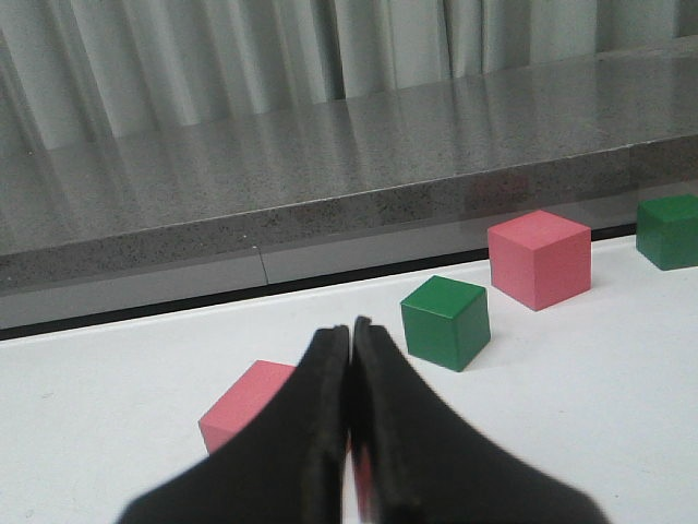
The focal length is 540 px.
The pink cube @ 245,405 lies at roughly 0.316 m from the camera.
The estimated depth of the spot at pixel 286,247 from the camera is 0.540 m.
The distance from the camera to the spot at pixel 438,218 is 0.534 m.
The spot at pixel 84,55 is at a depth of 0.997 m.
